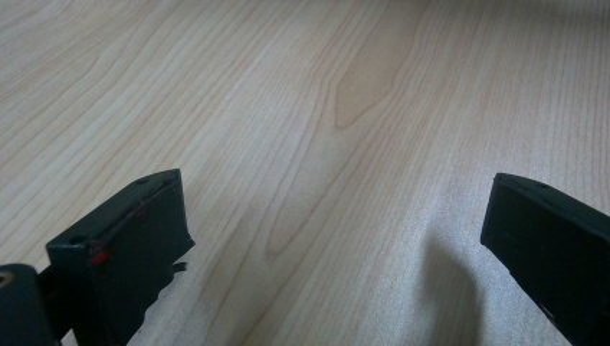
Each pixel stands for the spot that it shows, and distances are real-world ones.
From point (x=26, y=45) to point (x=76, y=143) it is 3.3 inches.
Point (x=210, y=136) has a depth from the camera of 5.2 inches.
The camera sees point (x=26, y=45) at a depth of 6.6 inches.
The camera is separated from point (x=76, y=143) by 5.2 inches.
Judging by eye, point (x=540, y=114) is 5.2 inches from the camera.
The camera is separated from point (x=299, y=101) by 5.5 inches.
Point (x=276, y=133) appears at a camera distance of 5.2 inches.
